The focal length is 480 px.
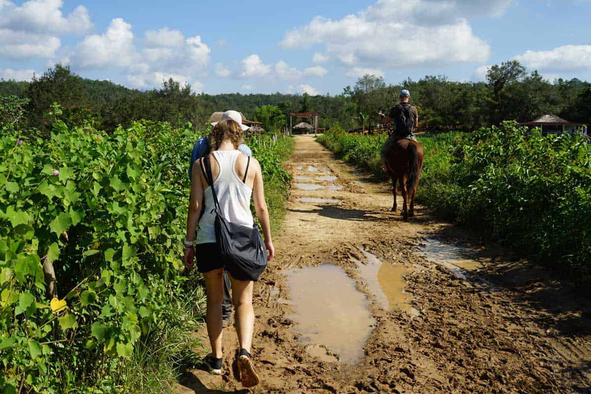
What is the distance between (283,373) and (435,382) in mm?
1150

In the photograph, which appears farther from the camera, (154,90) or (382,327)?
(154,90)

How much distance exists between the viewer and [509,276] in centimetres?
605

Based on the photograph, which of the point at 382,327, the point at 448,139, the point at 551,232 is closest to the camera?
the point at 382,327

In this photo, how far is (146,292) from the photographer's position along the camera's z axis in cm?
288

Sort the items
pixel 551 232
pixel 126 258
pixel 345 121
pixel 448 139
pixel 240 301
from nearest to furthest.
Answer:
1. pixel 126 258
2. pixel 240 301
3. pixel 551 232
4. pixel 448 139
5. pixel 345 121

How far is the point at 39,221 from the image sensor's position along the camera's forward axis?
8.61 ft

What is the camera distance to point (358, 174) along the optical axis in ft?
59.8

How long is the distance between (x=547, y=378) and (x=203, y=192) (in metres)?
2.93

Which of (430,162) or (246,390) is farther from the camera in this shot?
(430,162)

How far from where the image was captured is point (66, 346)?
282 cm

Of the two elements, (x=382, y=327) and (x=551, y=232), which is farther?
(x=551, y=232)

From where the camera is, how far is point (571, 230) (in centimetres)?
580

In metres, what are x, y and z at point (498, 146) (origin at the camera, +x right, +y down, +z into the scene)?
(3.79, -0.94, 9.02)

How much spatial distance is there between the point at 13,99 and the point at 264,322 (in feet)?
97.5

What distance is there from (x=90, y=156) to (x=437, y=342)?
3.27 metres

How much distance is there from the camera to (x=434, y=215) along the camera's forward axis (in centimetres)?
984

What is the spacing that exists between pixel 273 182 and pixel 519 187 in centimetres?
575

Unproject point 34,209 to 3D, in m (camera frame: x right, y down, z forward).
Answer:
(-1.37, 0.06, 2.54)

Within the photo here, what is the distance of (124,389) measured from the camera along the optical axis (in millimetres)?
2980

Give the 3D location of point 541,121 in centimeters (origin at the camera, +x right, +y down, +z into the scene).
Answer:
(2435, -743, 4791)

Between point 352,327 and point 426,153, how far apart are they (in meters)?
13.5

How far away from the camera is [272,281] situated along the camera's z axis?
594cm
